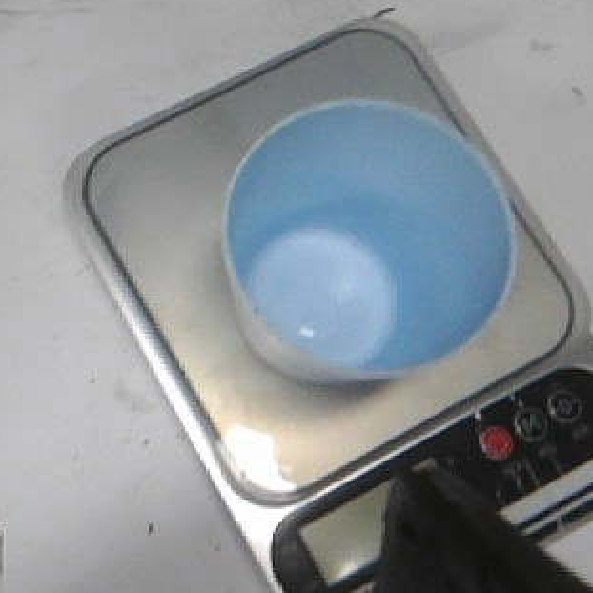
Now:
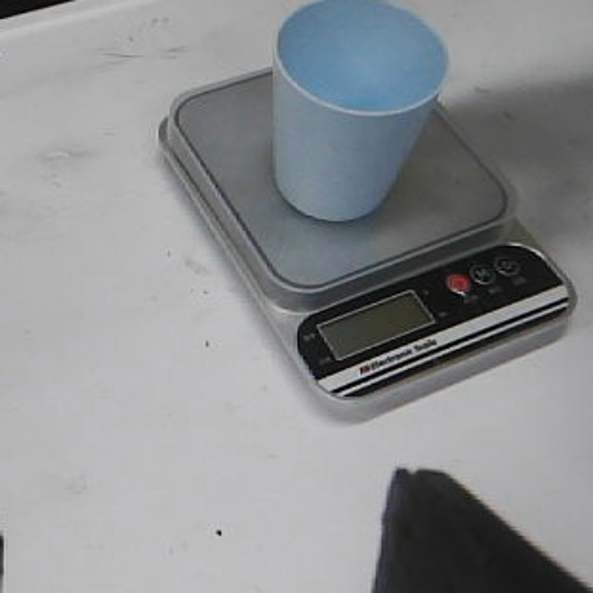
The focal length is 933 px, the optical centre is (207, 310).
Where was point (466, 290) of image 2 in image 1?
[507, 454]
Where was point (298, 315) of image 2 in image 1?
[273, 513]
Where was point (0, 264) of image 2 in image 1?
out of view
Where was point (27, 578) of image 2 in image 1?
out of view
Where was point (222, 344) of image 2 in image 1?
[171, 532]
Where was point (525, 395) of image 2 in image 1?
hidden
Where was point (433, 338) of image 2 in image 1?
hidden
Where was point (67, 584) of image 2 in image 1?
out of view
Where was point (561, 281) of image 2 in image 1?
out of view
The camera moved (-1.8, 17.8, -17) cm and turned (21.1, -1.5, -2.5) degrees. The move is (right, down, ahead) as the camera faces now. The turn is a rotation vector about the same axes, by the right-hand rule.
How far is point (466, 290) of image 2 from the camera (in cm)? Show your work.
Match in image 1: (507, 454)
Lens distortion: small
Corrected for the turn = (507, 454) rotated by (-21.1, 1.5, 2.5) degrees = (564, 866)
Parallax in y = 866 - 290 = 576 px
Pixels from centre = 866 - 310 = 556 px
Depth = (focal length × move down - pixels from centre × move ahead) / parallax = (933 × 17.8 - 556 × (-17)) / 576 = (16607.4 - (-9452)) / 576 = 26059.4 / 576 = 45.2 cm
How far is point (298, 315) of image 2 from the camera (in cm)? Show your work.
Match in image 1: (273, 513)
Lens distortion: small
Corrected for the turn = (273, 513) rotated by (-21.1, 1.5, 2.5) degrees = (292, 930)
Parallax in y = 930 - 315 = 615 px
Pixels from centre = 930 - 310 = 620 px
Depth = (focal length × move down - pixels from centre × move ahead) / parallax = (933 × 17.8 - 620 × (-17)) / 615 = (16607.4 - (-10540)) / 615 = 27147.4 / 615 = 44.1 cm
